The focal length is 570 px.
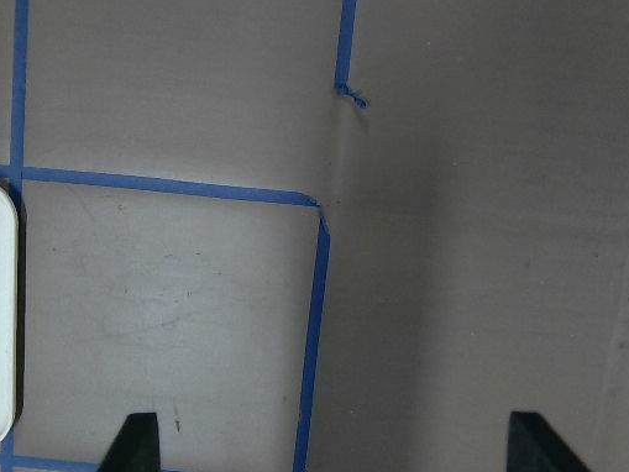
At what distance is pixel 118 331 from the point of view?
0.45 meters

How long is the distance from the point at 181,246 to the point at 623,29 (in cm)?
37.0

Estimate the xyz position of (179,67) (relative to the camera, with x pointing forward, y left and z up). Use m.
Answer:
(0.421, 0.100, 0.126)

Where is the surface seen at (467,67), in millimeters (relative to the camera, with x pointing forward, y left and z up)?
(427, -114, 126)

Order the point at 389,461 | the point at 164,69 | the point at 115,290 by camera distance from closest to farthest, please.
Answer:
1. the point at 164,69
2. the point at 115,290
3. the point at 389,461

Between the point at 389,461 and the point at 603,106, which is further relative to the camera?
the point at 389,461

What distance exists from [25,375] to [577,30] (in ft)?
1.65

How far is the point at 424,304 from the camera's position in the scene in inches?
18.00

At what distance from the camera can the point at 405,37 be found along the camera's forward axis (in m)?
0.42

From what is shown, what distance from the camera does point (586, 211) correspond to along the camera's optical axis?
44.8 cm

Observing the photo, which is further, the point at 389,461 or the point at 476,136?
the point at 389,461

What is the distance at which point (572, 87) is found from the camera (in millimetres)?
432

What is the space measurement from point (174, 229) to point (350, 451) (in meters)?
0.23

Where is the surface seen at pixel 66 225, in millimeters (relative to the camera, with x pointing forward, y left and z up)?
(438, 193, 8)

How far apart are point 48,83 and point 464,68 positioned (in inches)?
12.23

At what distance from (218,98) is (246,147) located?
4.2 cm

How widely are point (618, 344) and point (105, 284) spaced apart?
0.41 meters

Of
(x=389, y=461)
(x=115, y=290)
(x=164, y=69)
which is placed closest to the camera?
(x=164, y=69)

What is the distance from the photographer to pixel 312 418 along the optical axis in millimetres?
471

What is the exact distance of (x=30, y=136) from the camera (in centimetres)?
42.6

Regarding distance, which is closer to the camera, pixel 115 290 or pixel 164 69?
pixel 164 69

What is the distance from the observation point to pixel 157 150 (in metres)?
0.43

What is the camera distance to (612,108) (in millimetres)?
436
